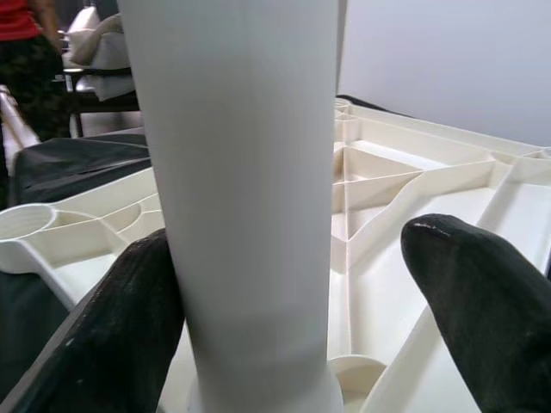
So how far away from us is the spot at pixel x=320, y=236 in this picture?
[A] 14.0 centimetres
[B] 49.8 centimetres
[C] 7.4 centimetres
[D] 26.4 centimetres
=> C
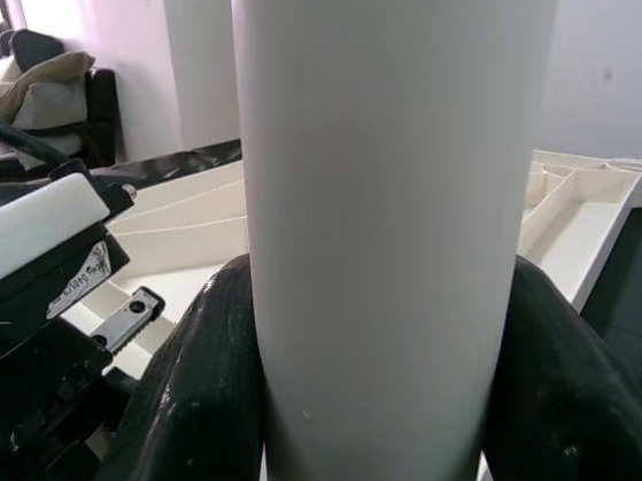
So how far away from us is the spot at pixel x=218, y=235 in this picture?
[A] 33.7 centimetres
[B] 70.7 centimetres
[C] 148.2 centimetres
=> A
